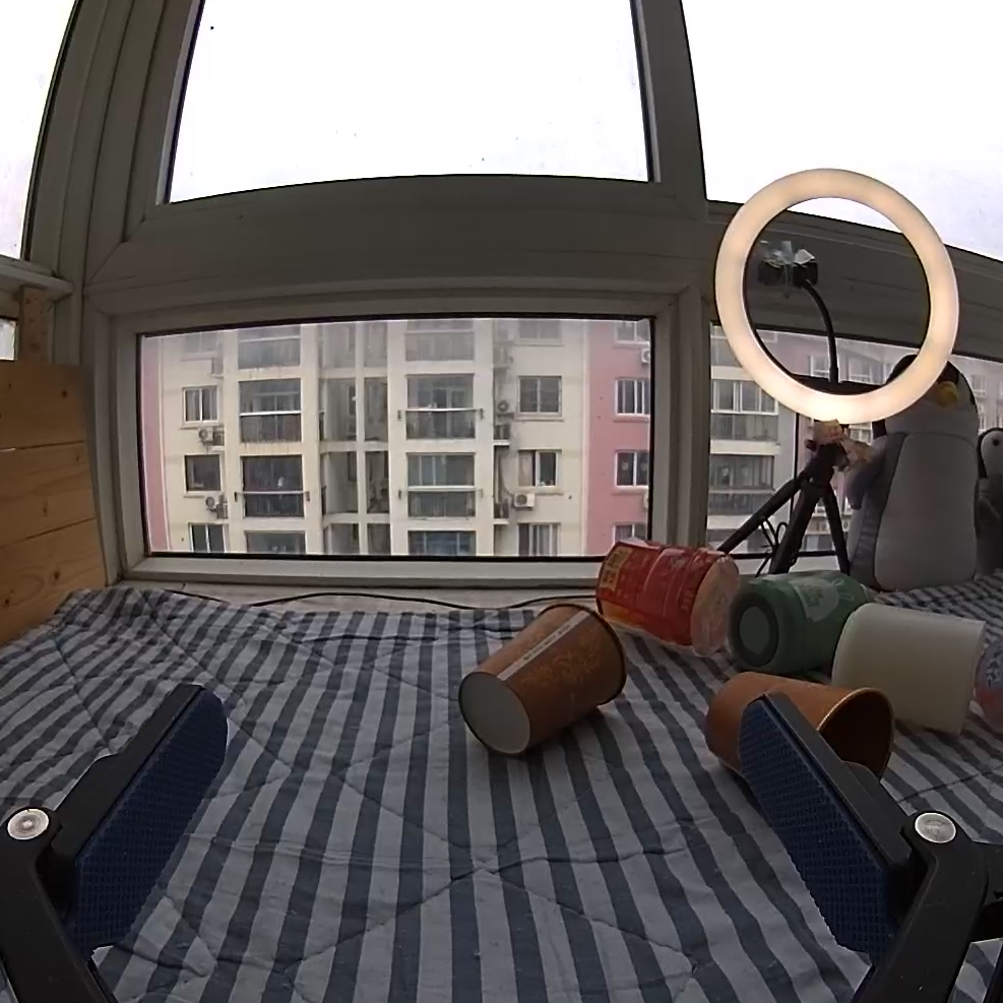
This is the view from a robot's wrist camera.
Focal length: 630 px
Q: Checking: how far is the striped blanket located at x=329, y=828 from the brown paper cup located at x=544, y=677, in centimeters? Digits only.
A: 14.1
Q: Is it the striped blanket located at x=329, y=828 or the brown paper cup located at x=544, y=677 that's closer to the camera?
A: striped blanket
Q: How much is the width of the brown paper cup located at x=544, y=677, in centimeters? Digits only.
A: 6.1
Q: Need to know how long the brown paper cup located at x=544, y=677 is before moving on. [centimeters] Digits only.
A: 10.3
